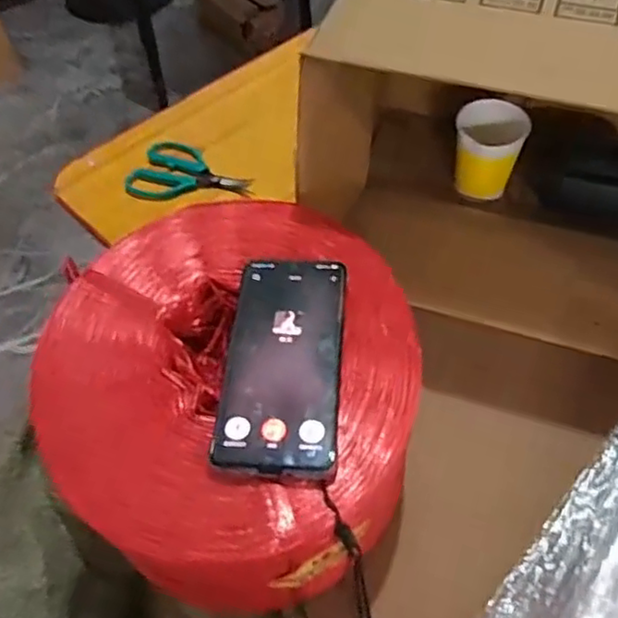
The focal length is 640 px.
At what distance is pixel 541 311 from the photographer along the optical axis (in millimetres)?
590

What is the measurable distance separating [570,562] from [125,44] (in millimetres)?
2494

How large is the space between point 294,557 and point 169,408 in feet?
0.399

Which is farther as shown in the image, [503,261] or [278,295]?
[503,261]

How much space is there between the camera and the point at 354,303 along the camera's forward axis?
463 mm

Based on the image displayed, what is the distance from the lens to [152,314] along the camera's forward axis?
47.3 cm

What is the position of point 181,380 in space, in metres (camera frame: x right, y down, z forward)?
(-0.086, 0.048, 0.435)

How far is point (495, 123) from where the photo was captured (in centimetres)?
63.1

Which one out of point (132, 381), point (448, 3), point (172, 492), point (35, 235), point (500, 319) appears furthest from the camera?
point (35, 235)

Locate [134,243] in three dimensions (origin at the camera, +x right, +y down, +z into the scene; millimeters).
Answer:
(-141, -53, 519)

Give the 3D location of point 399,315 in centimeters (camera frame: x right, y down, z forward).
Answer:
(6.4, 0.5, 45.8)

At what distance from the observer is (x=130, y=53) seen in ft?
8.131

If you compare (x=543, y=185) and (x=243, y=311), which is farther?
(x=543, y=185)

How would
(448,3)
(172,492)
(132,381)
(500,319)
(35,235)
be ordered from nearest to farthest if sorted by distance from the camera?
(172,492) → (132,381) → (448,3) → (500,319) → (35,235)

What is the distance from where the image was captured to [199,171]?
30.55 inches

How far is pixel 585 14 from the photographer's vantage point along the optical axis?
45.9 centimetres

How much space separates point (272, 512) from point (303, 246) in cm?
21.3

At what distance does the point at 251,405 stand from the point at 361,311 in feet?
0.355

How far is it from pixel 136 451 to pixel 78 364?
3.23 inches

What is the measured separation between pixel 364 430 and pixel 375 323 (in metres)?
0.083

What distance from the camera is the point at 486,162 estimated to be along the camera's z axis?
65.3 cm

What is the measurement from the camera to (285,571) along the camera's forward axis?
0.384m

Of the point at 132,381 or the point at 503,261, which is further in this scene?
the point at 503,261
